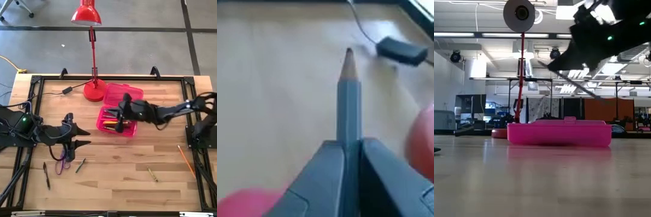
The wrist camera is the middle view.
Please tell me the depth of pixel (433, 57) as seen from the camera. Answer in a sentence.
The camera sees pixel (433, 57) at a depth of 50.2 cm.
Estimate depth: pixel (402, 85). Answer in a sentence.
Measured from the camera, pixel (402, 85) is 44.0 cm away.
Verify: pixel (414, 71) has smaller depth from the camera than pixel (383, 157).
No.
pixel (317, 101) or pixel (426, 203) nearer to camera
Answer in a sentence.
Of pixel (426, 203) and pixel (317, 101), the one nearer the lens is pixel (426, 203).
distance from camera to pixel (288, 211)? Answer in a sentence.
Measured from the camera, pixel (288, 211) is 6.7 cm away.
